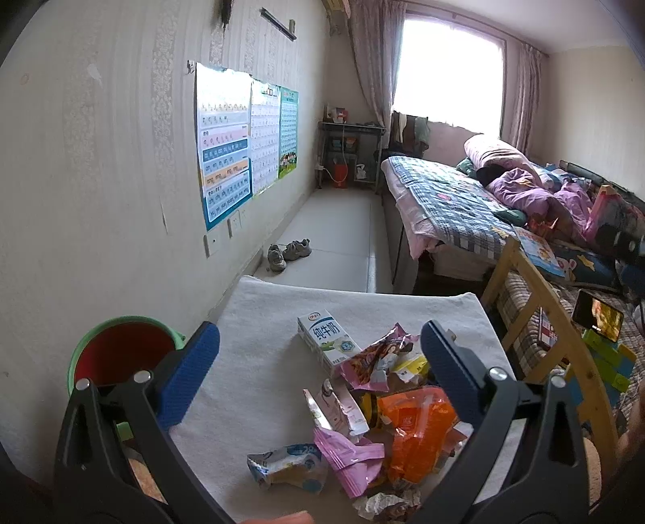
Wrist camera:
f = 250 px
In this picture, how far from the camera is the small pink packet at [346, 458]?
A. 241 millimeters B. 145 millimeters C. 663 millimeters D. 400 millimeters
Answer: B
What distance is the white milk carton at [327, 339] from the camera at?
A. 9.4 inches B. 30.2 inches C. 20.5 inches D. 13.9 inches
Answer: D
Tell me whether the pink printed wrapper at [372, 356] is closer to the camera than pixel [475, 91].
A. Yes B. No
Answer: A
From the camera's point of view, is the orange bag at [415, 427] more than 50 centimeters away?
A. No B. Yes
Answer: A
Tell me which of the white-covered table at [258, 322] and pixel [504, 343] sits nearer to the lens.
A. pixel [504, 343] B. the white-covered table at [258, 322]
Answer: B
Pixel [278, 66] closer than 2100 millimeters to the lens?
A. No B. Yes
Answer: B
